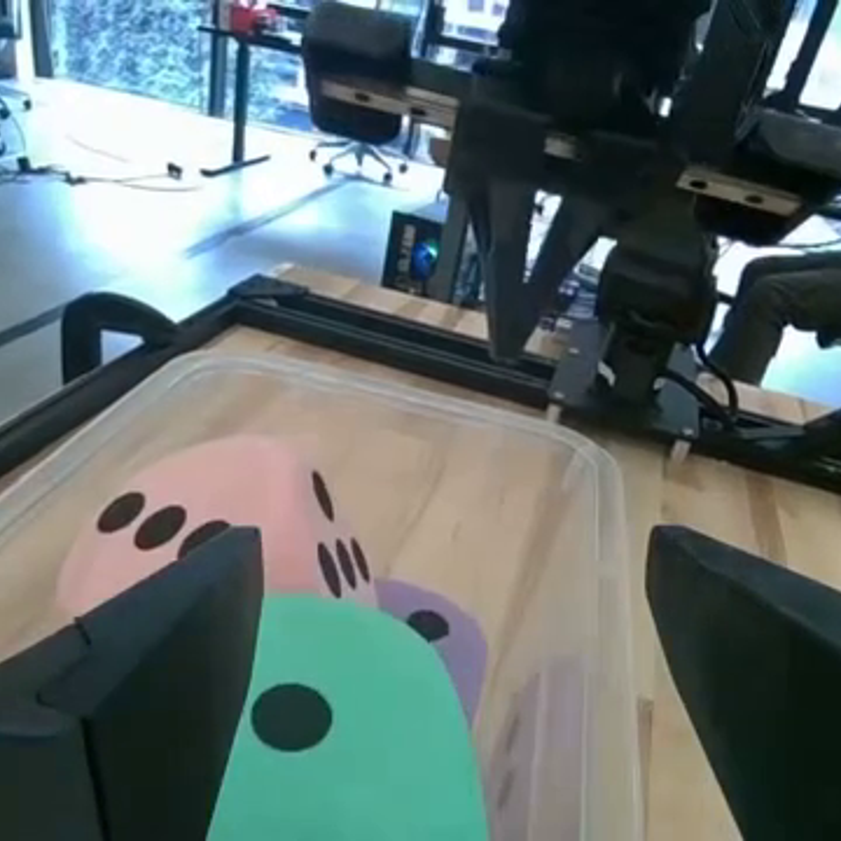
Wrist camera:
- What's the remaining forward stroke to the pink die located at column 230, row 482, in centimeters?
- 11.4 centimeters.
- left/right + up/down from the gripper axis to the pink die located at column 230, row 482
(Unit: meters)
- 0.061 meters to the left / 0.039 meters down.
